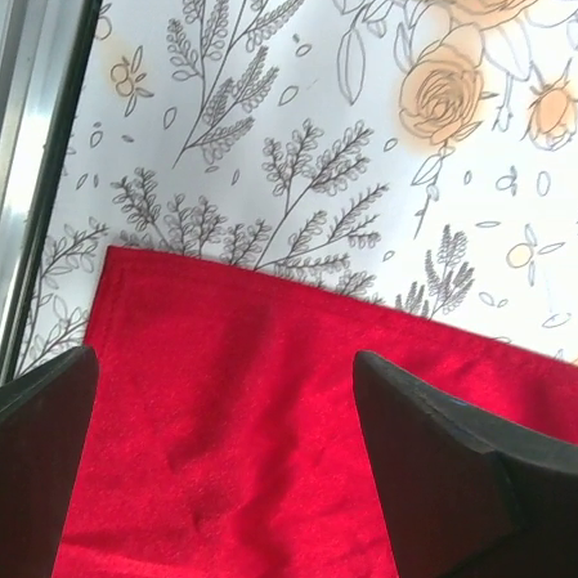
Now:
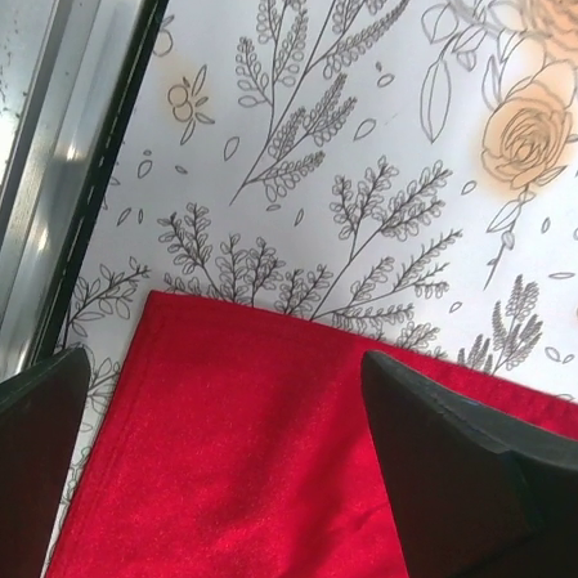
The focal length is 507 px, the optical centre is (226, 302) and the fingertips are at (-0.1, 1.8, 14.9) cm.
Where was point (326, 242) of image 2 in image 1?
[262, 198]
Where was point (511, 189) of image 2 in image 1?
[431, 145]
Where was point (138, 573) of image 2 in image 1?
[117, 501]
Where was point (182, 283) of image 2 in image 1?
[136, 239]
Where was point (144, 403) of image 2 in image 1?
[112, 347]
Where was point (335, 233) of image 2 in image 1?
[269, 190]
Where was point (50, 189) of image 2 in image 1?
[18, 161]
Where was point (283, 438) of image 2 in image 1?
[239, 379]
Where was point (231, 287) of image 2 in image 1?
[180, 242]
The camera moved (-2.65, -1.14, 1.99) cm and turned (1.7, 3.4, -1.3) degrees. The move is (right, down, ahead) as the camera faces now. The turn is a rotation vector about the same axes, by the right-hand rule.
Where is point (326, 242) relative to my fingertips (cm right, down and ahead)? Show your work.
Same point in image 1: (262, 198)
Lens distortion: small
With the camera's turn undone = (262, 198) rotated by (-1.7, -3.4, 1.3) degrees = (234, 214)
Shift in x = 234 - 326 = -92 px
Pixels from centre = 234 - 226 = 8 px
Depth = (focal length × move right - pixels from centre × move ahead) / shift = (507 × (-2.65) - 8 × 1.99) / (-92) = (-1343.55 - 15.92) / (-92) = -1359.47 / (-92) = 14.8 cm
Right of the camera = (x - centre x) × depth / focal length = (326 - 226) × 14.8 / 507 = 2.9 cm
Down from the camera = (y - centre y) × depth / focal length = (242 - 302) × 14.8 / 507 = -1.8 cm
From the fingertips = (right, down, depth) - fingertips = (2.9, -1.8, 14.8) - (-0.1, 1.8, 14.9) = (3.0, -3.6, -0.1) cm
Would closing now pinch that exact spot? no
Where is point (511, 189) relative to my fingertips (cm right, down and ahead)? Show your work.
Same point in image 1: (431, 145)
Lens distortion: small
With the camera's turn undone = (431, 145) rotated by (-1.7, -3.4, 1.3) degrees = (398, 169)
Shift in x = 398 - 511 = -113 px
Pixels from centre = 398 - 226 = 172 px
Depth = (focal length × move right - pixels from centre × move ahead) / shift = (507 × (-2.65) - 172 × 1.99) / (-113) = (-1343.55 - 342.28) / (-113) = -1685.83 / (-113) = 14.9 cm
Right of the camera = (x - centre x) × depth / focal length = (511 - 226) × 14.9 / 507 = 8.4 cm
Down from the camera = (y - centre y) × depth / focal length = (189 - 302) × 14.9 / 507 = -3.3 cm
From the fingertips = (right, down, depth) - fingertips = (8.4, -3.3, 14.9) - (-0.1, 1.8, 14.9) = (8.5, -5.1, 0.0) cm
Would closing now pinch that exact spot? no
